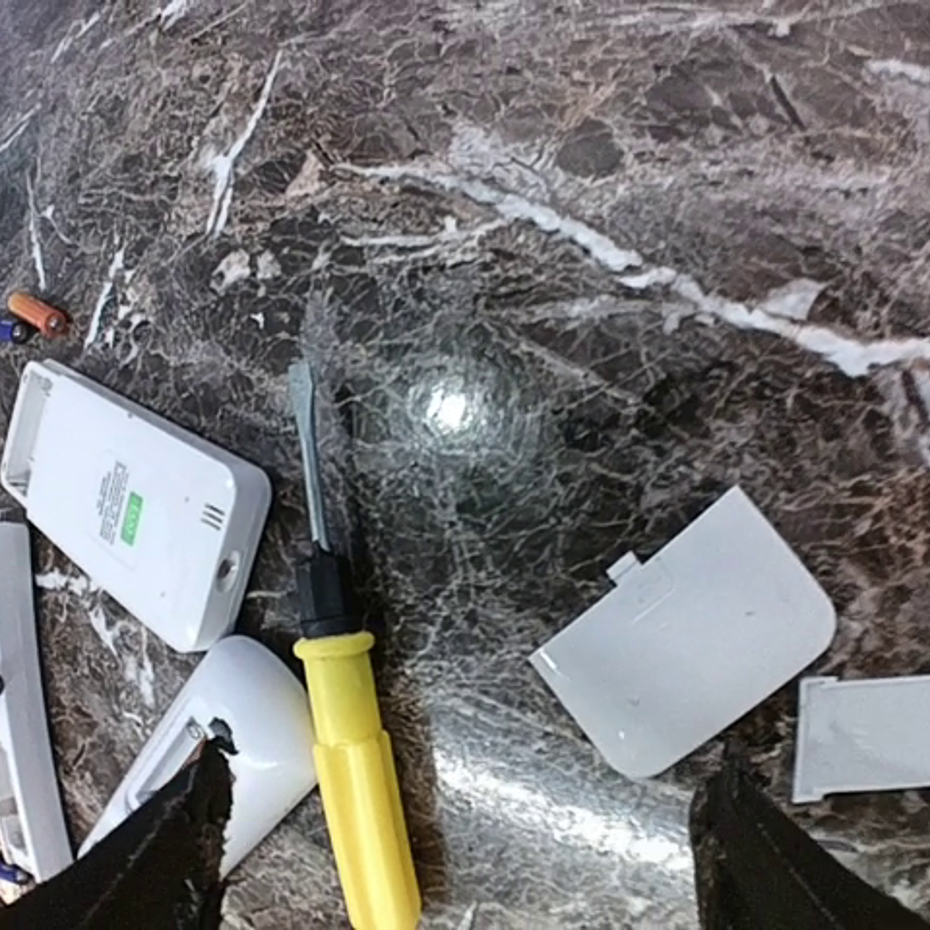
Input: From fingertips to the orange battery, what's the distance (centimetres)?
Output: The fingertips are 23.3 centimeters from the orange battery.
